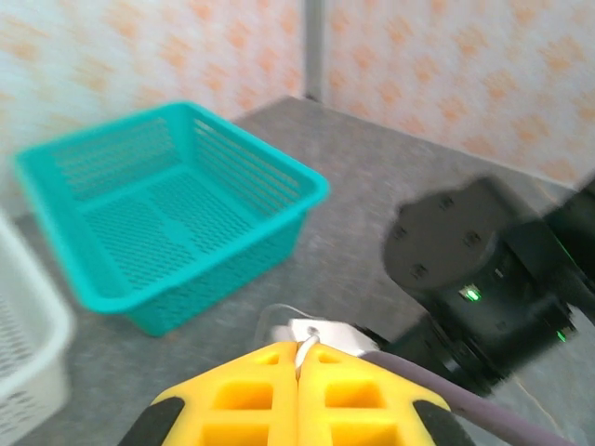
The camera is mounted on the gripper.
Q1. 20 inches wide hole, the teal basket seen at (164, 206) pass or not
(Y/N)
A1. Y

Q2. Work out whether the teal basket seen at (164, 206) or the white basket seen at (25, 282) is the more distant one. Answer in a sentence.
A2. Of the teal basket seen at (164, 206) and the white basket seen at (25, 282), the more distant from the viewpoint is the teal basket.

